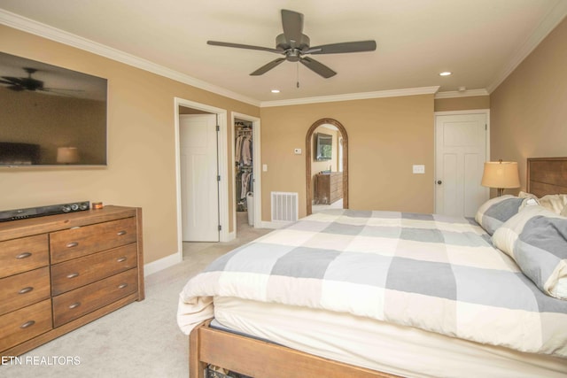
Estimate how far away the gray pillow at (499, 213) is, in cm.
217.8
